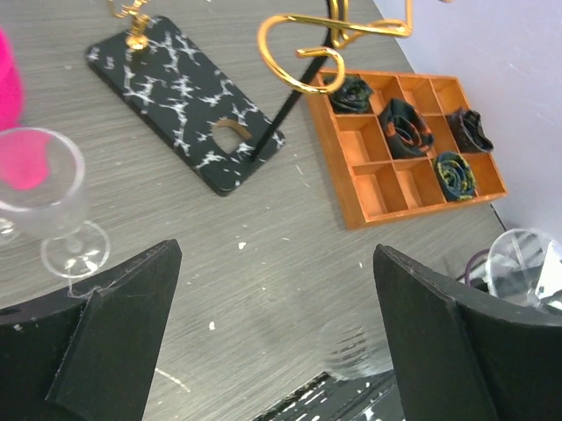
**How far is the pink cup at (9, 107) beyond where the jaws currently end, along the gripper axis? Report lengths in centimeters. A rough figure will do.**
16cm.

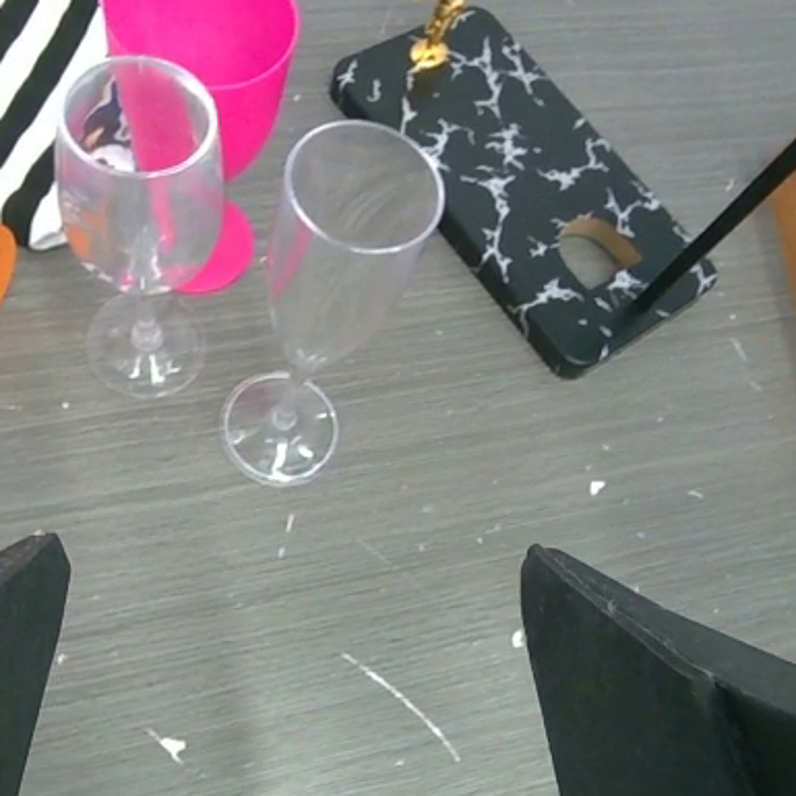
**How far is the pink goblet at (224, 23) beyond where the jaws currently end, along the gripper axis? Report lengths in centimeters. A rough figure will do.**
31cm.

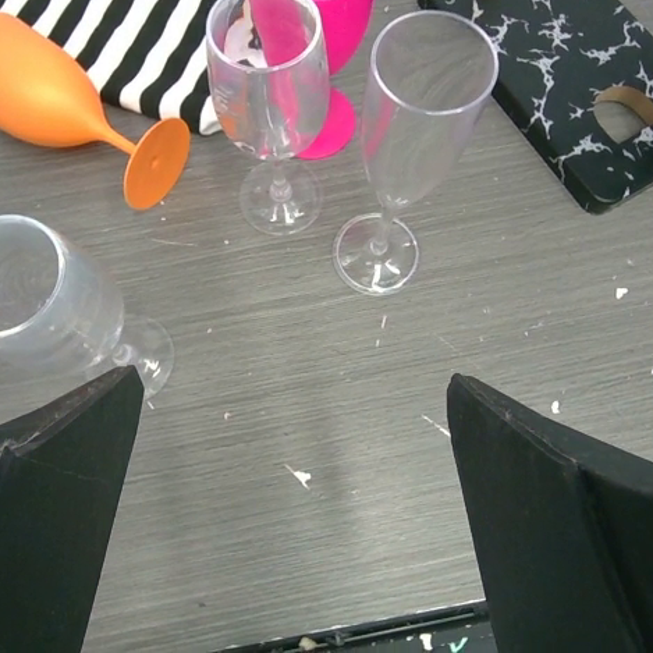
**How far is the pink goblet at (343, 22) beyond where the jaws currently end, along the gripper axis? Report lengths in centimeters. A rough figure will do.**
25cm.

